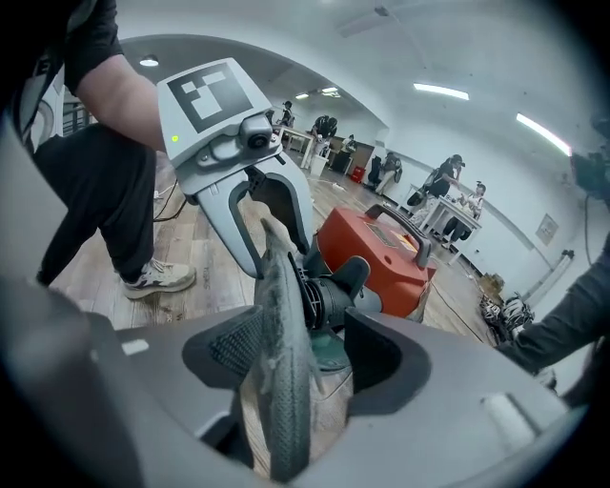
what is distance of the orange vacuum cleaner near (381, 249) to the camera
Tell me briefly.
Roughly 0.6 ft from the viewpoint.
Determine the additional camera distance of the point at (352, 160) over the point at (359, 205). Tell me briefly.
The point at (352, 160) sits 9.7 ft further back.
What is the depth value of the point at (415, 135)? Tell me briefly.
Roughly 10.4 ft from the viewpoint.
